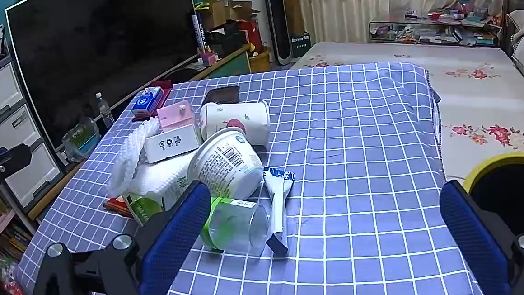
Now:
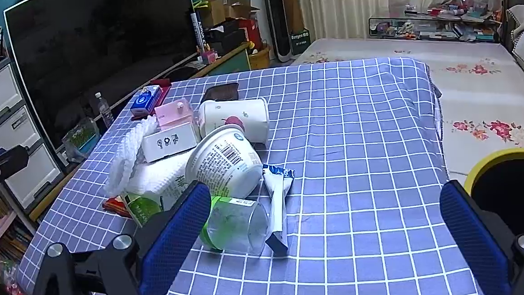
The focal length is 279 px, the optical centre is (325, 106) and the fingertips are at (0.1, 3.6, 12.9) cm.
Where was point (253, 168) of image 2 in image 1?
[254, 171]
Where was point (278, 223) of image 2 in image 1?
[278, 225]
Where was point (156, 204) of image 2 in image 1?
[158, 205]
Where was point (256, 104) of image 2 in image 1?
[257, 107]
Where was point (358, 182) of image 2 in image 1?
[357, 185]
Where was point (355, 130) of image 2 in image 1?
[354, 133]
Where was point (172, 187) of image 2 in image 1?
[173, 188]
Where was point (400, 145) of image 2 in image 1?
[399, 149]
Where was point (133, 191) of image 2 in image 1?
[135, 191]
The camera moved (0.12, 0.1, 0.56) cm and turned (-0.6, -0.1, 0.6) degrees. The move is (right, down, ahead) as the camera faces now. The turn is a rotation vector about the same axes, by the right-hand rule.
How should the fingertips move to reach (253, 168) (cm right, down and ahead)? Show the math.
Match in image 1: (254, 171)
Lens distortion: small
With the camera's turn undone = (254, 171) rotated by (0.6, 0.1, -0.6) degrees = (255, 169)
Parallax in x = 255 - 253 = 2 px, too small to triangulate
Depth by eye ~ 27.7 cm
Right of the camera ~ -7.4 cm
Down from the camera ~ 6.5 cm
Offset = (right, down, depth) - fingertips = (-7.4, 6.5, 27.7) - (0.1, 3.6, 12.9) = (-7.5, 2.9, 14.8) cm
Is that point where the fingertips would close? no
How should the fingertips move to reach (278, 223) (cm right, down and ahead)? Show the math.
Match in image 1: (278, 225)
Lens distortion: small
With the camera's turn undone = (278, 225) rotated by (0.6, 0.1, -0.6) degrees = (280, 222)
Parallax in x = 280 - 278 = 2 px, too small to triangulate
Depth by eye ~ 22.3 cm
Right of the camera ~ -4.0 cm
Down from the camera ~ 10.1 cm
Offset = (right, down, depth) - fingertips = (-4.0, 10.1, 22.3) - (0.1, 3.6, 12.9) = (-4.1, 6.5, 9.4) cm
Is that point where the fingertips would close? no
